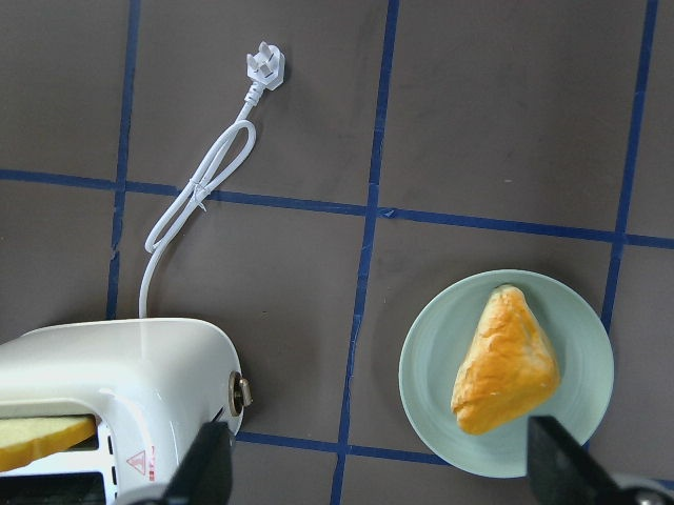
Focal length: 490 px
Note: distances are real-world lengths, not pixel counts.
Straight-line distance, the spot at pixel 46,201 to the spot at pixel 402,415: 16 inches.
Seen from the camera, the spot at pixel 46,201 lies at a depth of 19 inches.
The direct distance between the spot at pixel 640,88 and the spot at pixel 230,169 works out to 15 inches.
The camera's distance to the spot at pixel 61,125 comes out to 19 inches.
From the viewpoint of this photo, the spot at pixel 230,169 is 18 inches away.
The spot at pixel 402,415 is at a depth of 19 inches.
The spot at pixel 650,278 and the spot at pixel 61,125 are 23 inches apart.
